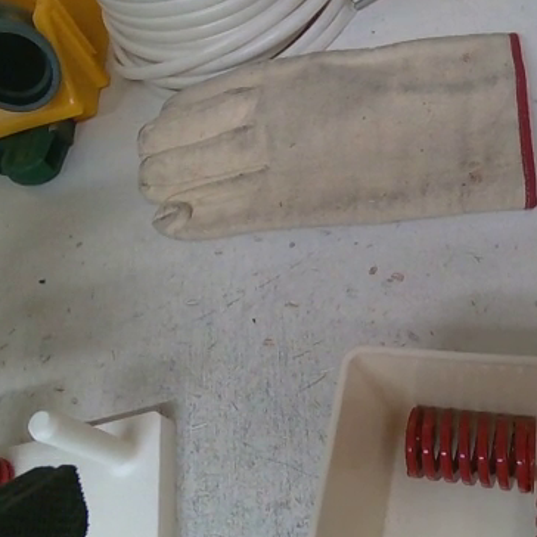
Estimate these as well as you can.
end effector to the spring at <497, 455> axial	10.1 cm
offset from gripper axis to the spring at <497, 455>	5.9 cm right, 8.5 cm down
